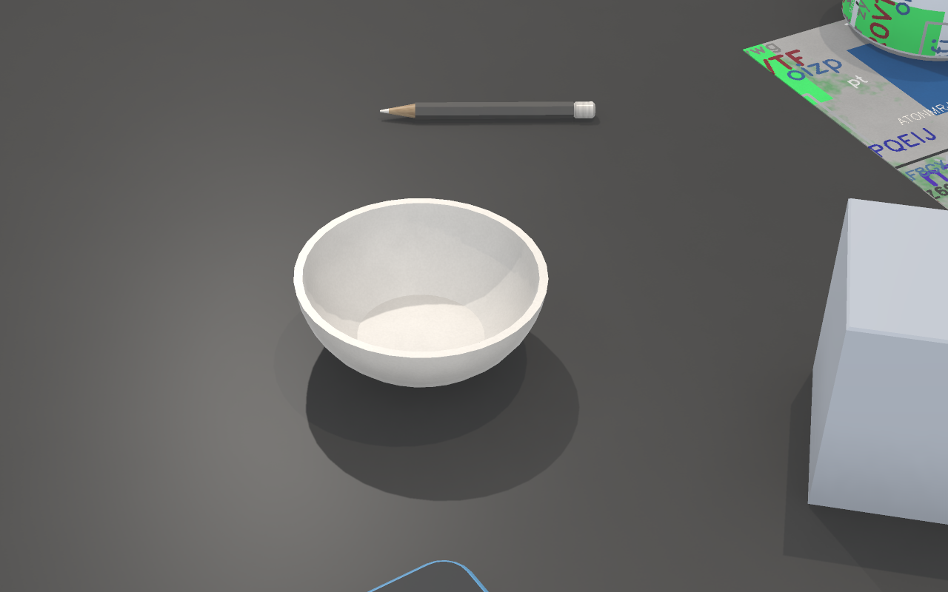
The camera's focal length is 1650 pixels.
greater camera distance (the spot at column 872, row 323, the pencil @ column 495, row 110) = the pencil @ column 495, row 110
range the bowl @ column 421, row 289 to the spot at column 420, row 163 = 3.4 inches
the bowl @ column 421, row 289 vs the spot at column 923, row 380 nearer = the spot at column 923, row 380
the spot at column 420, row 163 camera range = 26.3 inches
